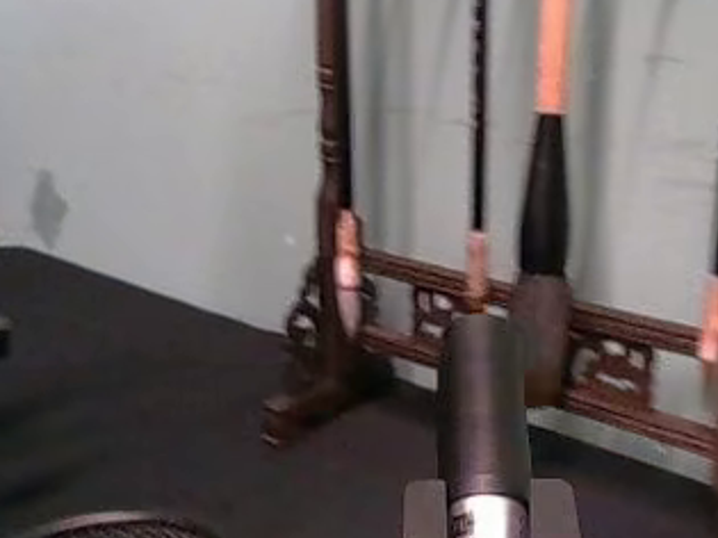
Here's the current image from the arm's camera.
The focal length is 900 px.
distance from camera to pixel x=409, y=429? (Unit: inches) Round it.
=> I'd say 21 inches.
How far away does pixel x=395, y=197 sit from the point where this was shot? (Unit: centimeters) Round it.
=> About 56 centimeters.
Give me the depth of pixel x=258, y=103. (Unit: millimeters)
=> Around 630 millimeters.
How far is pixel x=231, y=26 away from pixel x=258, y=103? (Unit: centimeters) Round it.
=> Just about 6 centimeters.
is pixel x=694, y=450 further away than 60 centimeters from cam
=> no
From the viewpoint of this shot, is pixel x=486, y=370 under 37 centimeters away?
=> yes
